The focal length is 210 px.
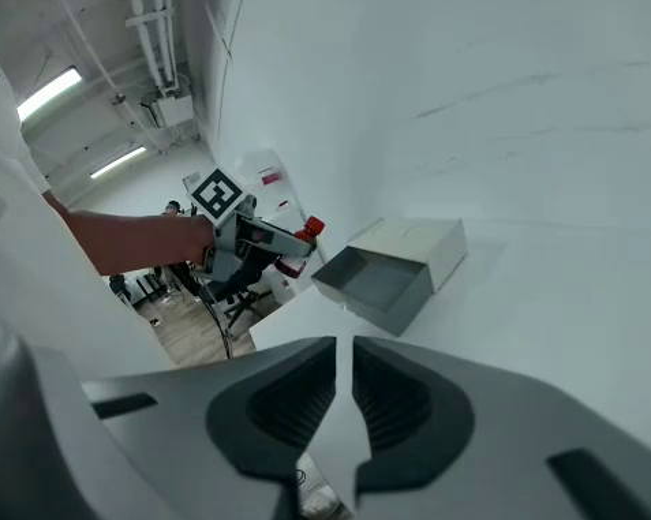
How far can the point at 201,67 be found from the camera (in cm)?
166.4

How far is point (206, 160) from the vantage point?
151.17 inches

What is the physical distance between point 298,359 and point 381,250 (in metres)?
0.338

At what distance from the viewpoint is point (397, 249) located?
371 mm

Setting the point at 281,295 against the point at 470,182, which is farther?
the point at 281,295

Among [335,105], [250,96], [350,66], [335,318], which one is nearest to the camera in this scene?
[335,318]

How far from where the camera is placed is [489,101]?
0.871 feet

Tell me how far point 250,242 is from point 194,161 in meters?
4.837

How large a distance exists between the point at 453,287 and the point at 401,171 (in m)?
0.397

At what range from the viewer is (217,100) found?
1654 millimetres

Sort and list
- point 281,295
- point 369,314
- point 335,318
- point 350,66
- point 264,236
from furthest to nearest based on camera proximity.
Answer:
point 281,295 → point 350,66 → point 335,318 → point 369,314 → point 264,236

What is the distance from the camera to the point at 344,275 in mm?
484

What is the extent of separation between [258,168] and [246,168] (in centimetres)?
7.5

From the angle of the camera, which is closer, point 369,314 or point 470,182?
point 369,314

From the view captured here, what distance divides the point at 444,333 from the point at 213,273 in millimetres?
332

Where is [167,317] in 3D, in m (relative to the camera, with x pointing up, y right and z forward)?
(-0.867, -2.292, 2.620)

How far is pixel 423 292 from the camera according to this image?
0.292 m

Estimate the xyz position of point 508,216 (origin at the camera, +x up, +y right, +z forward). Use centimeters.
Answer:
(9.3, 42.5, 36.8)

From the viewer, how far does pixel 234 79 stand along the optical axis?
3.680ft

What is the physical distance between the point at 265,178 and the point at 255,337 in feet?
3.424

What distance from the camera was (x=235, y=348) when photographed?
1.545 metres

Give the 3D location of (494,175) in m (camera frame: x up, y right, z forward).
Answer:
(0.181, 0.373, 0.346)

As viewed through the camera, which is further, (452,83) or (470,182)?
(470,182)
